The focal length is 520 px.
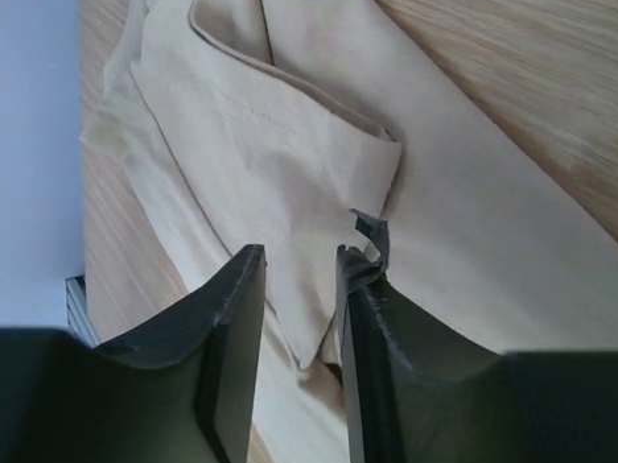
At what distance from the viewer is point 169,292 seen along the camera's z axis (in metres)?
0.362

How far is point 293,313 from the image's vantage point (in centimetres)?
19.8

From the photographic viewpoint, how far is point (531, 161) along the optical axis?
0.129m

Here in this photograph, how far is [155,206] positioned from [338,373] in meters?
0.164

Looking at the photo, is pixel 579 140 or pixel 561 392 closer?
pixel 561 392

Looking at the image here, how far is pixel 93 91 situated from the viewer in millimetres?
406

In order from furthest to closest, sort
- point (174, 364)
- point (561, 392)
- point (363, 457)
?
point (363, 457) > point (174, 364) > point (561, 392)

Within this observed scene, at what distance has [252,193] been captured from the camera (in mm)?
223

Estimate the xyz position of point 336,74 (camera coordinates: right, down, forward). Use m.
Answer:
(0.009, -0.053, 0.171)

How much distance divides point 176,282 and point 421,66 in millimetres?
249

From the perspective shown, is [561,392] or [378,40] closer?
[561,392]

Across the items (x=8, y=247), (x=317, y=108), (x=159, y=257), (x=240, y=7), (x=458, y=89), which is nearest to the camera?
(x=458, y=89)

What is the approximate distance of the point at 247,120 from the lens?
0.627 ft

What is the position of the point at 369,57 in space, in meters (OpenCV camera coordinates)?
(0.019, -0.055, 0.160)

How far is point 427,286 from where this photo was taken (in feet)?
0.547

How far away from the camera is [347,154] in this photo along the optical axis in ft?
0.556

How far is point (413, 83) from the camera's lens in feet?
0.493

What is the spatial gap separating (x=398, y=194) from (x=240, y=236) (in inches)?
3.94

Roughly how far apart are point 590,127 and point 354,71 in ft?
0.245

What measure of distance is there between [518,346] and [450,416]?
0.108 meters

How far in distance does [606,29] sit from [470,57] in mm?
35

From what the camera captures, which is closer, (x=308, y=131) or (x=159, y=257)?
(x=308, y=131)

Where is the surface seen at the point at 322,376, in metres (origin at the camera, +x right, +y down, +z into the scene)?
(0.005, 0.056, 0.203)
